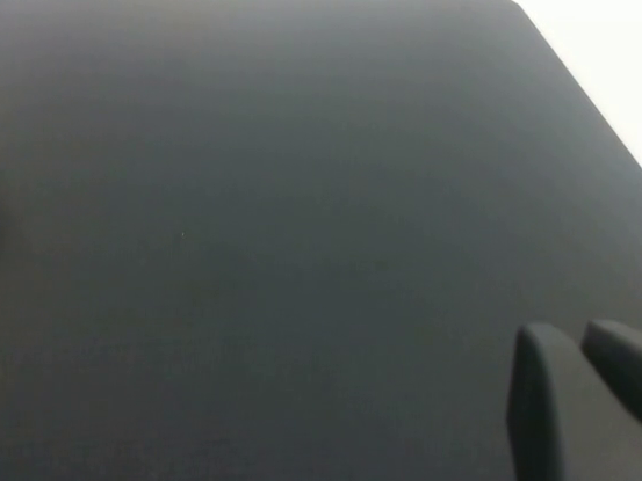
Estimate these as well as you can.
Operator: How far back from the lens is the spot at (49, 256)?
Robot: 0.311m
Operator: Would you say the spot at (56, 71) sits under 0.2m away from the camera? Answer yes or no.
Robot: no
Operator: Which of the two, the spot at (418, 441) or the spot at (449, 274), is further from the camera?
Robot: the spot at (449, 274)
